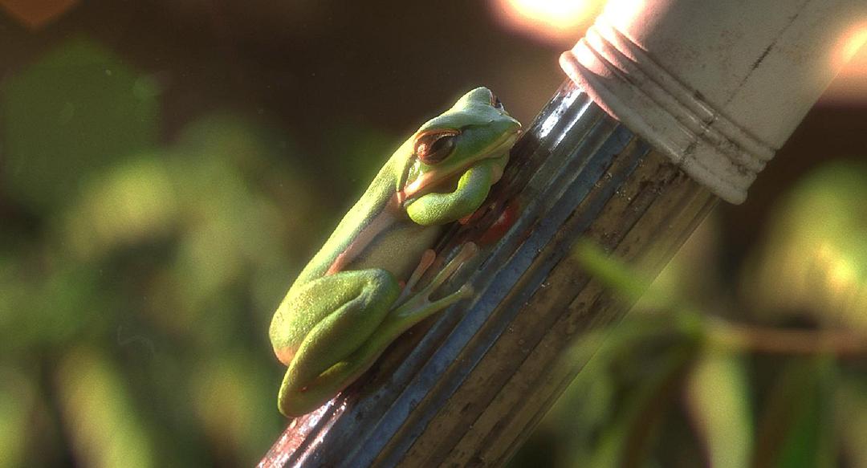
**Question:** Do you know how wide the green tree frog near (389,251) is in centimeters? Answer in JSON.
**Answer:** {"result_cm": 1.9}

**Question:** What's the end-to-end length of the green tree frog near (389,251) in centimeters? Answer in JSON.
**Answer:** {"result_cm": 5.0}

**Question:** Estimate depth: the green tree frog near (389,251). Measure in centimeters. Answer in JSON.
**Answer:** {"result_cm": 19.7}

